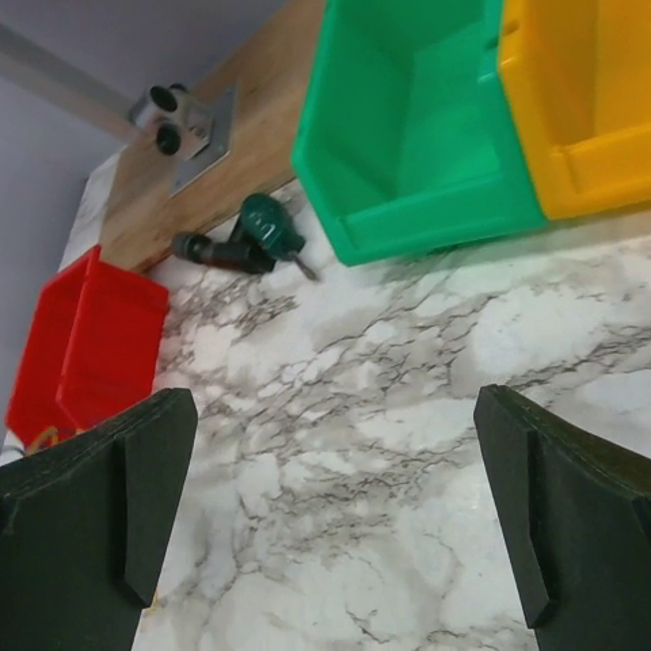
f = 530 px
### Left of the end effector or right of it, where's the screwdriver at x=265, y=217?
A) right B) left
B)

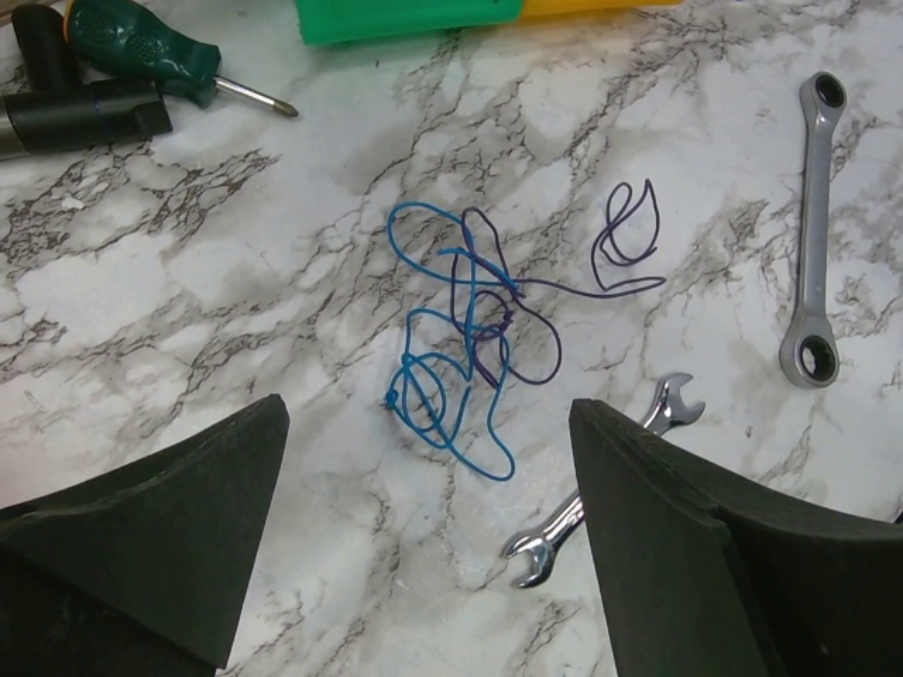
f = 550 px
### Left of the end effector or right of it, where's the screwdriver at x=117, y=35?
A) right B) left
B)

